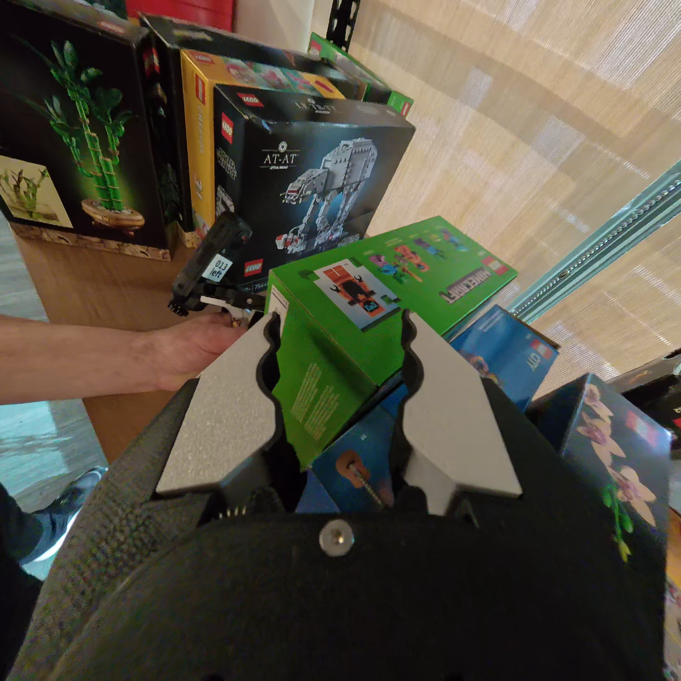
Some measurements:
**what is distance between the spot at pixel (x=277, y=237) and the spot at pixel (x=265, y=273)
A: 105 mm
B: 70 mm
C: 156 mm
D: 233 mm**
B

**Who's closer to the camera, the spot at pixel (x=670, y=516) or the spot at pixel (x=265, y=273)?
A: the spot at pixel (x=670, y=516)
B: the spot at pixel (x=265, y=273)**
A

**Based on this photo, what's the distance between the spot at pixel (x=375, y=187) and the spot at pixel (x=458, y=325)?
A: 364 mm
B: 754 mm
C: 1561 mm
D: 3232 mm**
A

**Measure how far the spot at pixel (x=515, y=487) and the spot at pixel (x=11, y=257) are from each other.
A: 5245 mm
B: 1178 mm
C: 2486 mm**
C

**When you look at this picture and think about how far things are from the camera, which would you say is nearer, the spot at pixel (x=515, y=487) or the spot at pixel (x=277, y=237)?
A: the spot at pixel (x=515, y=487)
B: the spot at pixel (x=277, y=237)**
A

